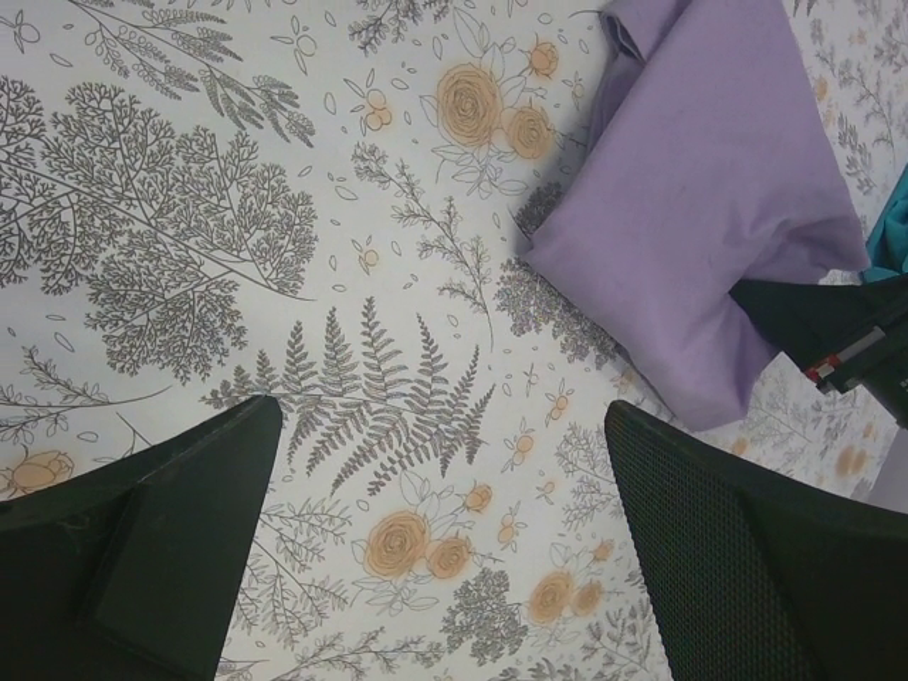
Query: The lavender cloth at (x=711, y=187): nearer than 20 cm to the end effector's fingertips?
(1) No
(2) Yes
Result: 1
